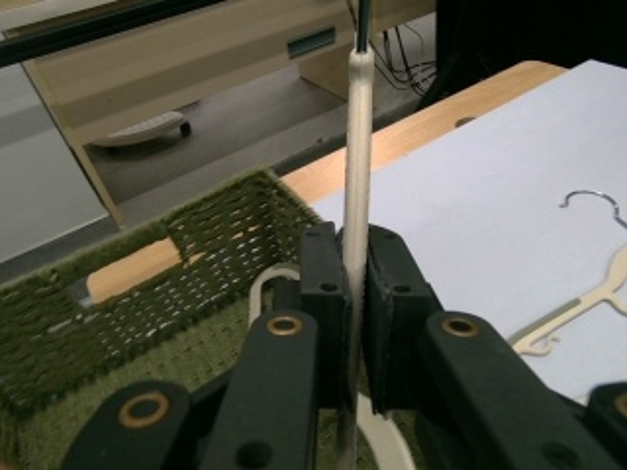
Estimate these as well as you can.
How far is the point at (16, 81) located from the basket at (36, 331) in cm? Digits only.
107.0
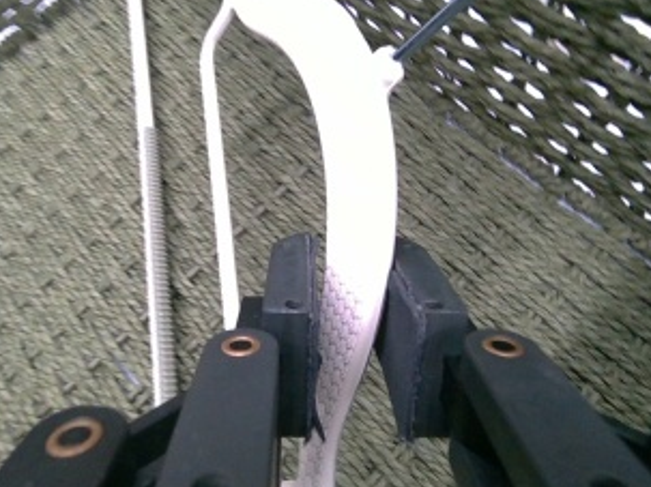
How far is the point at (237, 84) located from the point at (282, 301) in cm? Digits only.
16.9
